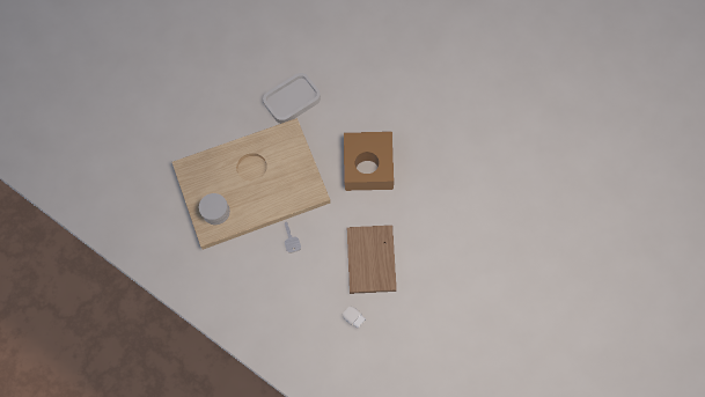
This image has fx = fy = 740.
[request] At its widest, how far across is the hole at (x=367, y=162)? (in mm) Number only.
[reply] 37
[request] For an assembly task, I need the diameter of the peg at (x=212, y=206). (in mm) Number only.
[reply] 43
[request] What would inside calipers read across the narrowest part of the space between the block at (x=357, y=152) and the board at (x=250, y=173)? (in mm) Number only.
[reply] 28
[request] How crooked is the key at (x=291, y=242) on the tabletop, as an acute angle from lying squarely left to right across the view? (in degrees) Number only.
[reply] 73
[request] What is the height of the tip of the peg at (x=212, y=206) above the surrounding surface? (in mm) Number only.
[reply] 23
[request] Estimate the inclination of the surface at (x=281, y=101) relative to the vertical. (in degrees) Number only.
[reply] 90
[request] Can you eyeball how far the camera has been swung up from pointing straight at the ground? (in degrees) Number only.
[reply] 23
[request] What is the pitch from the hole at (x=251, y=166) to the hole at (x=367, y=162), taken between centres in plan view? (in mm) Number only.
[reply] 181
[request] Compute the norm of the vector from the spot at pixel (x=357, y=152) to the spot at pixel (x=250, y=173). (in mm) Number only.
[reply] 172
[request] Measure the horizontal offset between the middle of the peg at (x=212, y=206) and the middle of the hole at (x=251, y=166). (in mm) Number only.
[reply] 91
